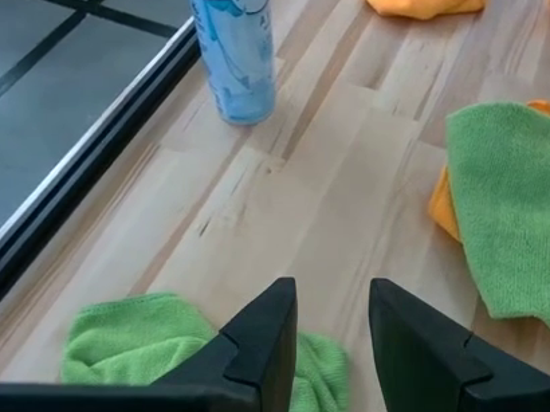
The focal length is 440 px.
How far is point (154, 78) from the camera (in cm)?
42.1
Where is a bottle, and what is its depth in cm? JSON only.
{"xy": [228, 0], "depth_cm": 29.3}
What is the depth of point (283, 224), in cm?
34.8
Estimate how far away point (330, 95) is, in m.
0.417
